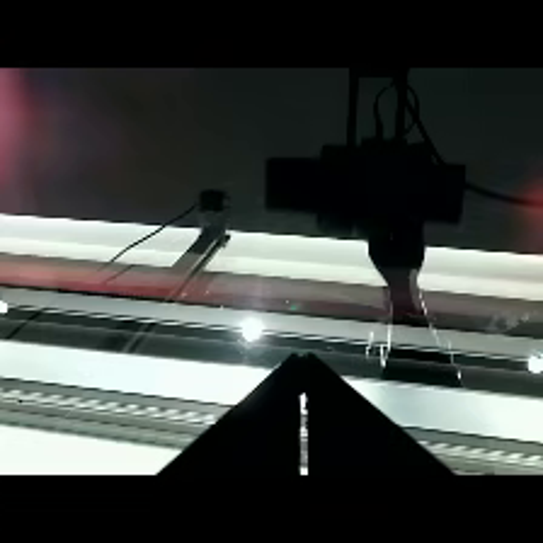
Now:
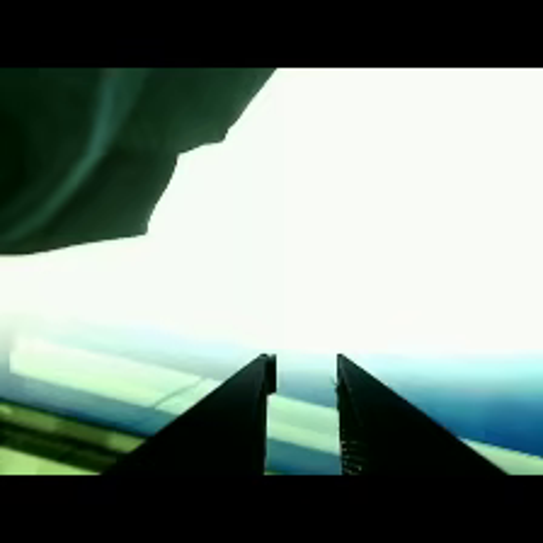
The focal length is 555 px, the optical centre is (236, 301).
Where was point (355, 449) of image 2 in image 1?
on the gripper
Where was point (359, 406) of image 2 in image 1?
on the gripper
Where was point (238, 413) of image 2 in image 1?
on the gripper
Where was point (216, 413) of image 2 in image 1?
on the gripper
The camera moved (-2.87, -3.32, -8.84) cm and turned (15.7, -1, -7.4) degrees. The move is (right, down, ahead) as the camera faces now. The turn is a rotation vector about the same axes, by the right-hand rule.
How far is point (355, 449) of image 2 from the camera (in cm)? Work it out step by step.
Same point in image 1: it moves with the camera, so can't triangulate
Depth ≈ 13.5 cm
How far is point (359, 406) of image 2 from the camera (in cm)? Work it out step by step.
Same point in image 1: it moves with the camera, so can't triangulate
Depth ≈ 12.9 cm
